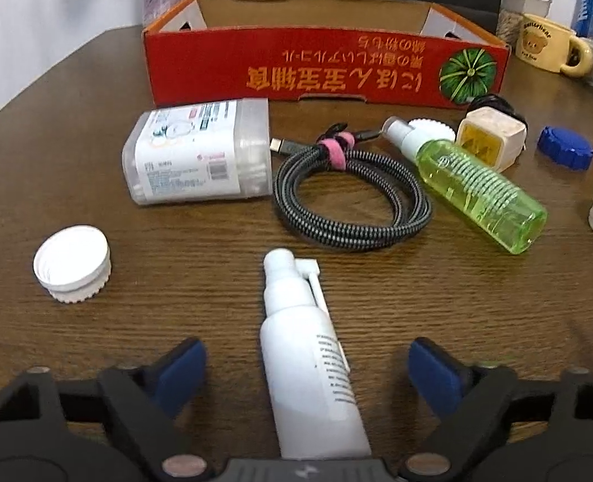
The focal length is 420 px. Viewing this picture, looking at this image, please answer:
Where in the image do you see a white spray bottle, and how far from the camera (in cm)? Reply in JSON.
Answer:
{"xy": [308, 361], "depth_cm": 13.3}

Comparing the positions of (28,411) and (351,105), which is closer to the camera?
(28,411)

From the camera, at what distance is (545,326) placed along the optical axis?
17.6cm

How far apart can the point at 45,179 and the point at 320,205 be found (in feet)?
0.659

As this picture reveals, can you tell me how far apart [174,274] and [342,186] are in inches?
4.61

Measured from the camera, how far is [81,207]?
0.238m

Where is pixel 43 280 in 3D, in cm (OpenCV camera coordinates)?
(-11.9, 1.9, 17.0)

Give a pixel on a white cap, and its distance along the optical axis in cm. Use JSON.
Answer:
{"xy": [72, 263], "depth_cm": 17.9}

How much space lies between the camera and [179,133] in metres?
0.218

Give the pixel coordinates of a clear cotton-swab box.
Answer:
(199,160)

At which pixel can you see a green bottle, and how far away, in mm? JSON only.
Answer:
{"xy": [478, 191], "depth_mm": 215}

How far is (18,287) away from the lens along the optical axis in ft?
0.613

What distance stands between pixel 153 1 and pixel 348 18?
31.8 centimetres

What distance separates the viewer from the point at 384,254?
0.695ft

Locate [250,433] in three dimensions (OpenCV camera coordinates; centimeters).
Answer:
(-1.7, 7.0, 14.0)

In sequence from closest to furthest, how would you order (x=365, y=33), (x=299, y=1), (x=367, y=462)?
(x=367, y=462), (x=365, y=33), (x=299, y=1)

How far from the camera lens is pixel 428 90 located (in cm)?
34.8

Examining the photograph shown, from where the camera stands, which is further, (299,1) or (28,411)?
(299,1)

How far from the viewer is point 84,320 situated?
17.4 centimetres

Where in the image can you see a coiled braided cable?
(350, 196)

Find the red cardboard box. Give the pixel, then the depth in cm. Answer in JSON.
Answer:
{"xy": [327, 65], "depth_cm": 33.1}

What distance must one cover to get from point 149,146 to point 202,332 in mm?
106

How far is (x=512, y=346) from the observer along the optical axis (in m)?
0.168
